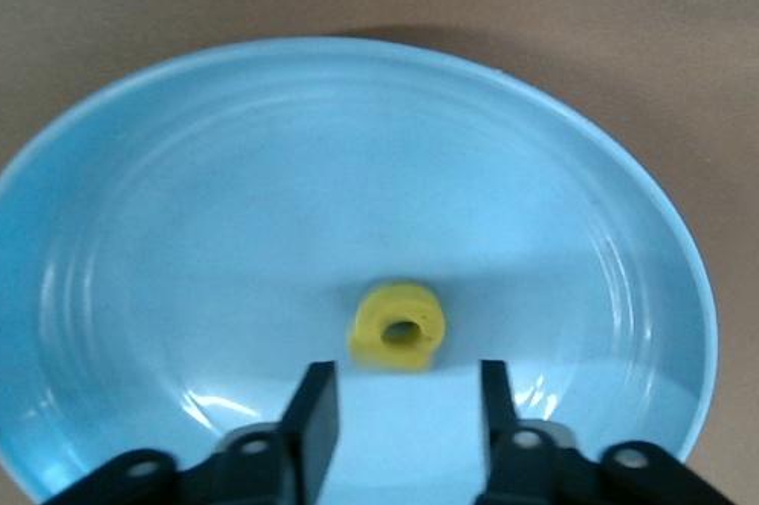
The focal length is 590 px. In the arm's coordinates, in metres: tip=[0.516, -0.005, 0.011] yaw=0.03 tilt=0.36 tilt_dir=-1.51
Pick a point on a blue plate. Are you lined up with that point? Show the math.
Blue plate: at (136, 194)
Where the gripper would land: (410, 361)
Offset right in the image ≈ -0.064 m
Offset up in the image ≈ 0.061 m
Image right, in the arm's axes = (cos(yaw), sin(yaw)) = (cos(0.03), sin(0.03)) = (1.000, 0.030)
Image up, in the arm's axes = (-sin(yaw), cos(yaw)) = (-0.030, 1.000)
Move = offset right · image right + offset up · image up = -0.064 · (1.000, 0.030) + 0.061 · (-0.030, 1.000) = (-0.066, 0.059) m
New position = tip + move = (0.516, -0.005) + (-0.066, 0.059) = (0.450, 0.054) m
Distance to move = √((-0.066)² + 0.059²) = 0.089 m
Lined up (within 0.02 m)? 0.089 ≥ 0.02, so no
